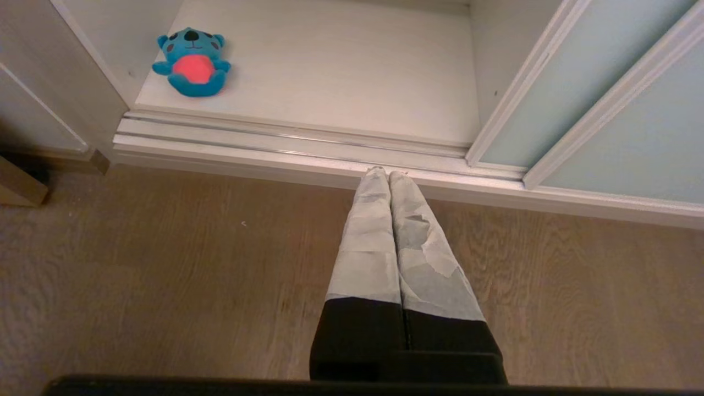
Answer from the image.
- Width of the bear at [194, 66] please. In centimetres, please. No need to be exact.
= 12
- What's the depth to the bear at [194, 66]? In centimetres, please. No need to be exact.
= 70
